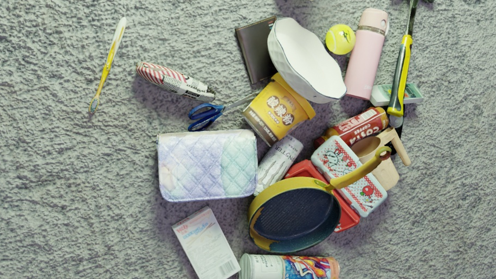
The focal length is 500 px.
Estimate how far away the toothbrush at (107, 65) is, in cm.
92.9
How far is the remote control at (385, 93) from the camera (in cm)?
115.2
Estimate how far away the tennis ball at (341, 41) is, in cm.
108.2
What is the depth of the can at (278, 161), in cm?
105.0
